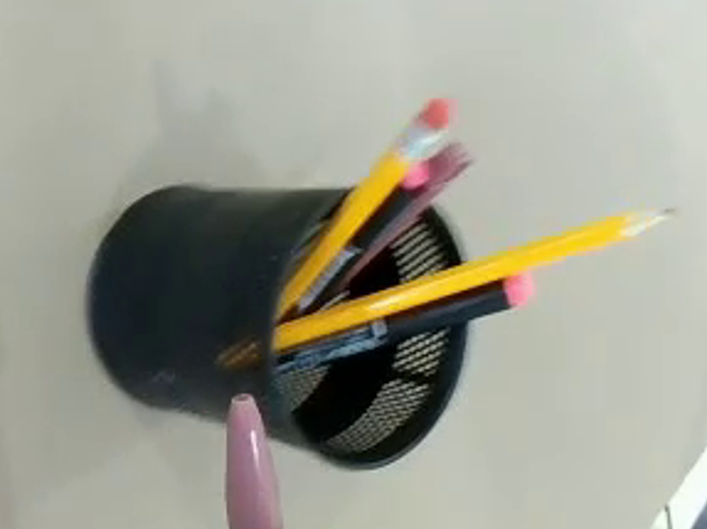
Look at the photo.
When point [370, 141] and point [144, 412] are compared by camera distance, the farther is point [370, 141].
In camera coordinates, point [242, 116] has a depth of 33.6 cm.
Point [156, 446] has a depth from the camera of 31.7 cm.
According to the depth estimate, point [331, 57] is 36.6 cm from the camera.
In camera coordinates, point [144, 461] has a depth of 31.4 cm.
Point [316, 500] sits 37.6 cm from the camera.
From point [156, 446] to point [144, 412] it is 1.5 cm.
